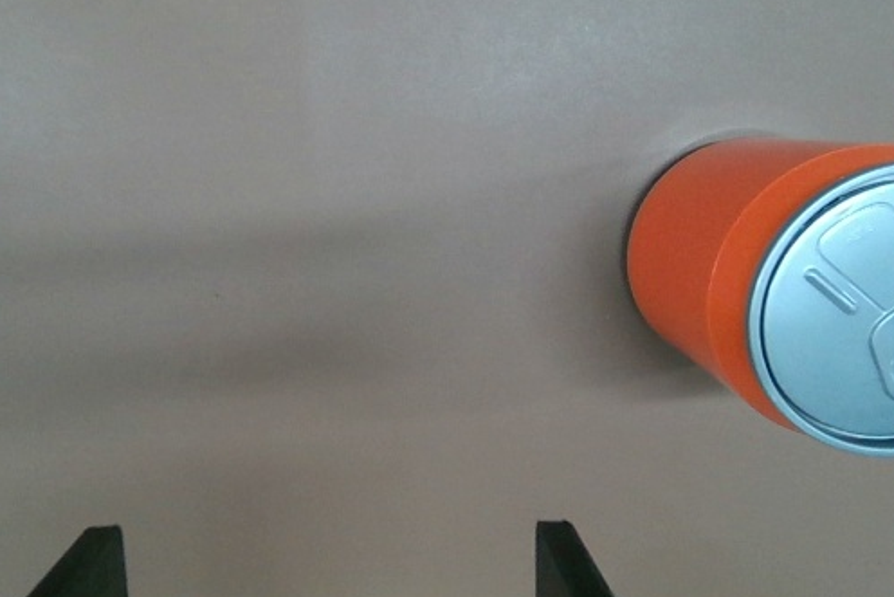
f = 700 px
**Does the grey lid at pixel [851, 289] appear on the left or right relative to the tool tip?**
Right

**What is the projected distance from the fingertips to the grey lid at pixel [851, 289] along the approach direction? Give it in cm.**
21.0 centimetres

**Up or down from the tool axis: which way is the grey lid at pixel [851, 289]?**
Up

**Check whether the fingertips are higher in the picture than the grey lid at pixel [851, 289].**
No

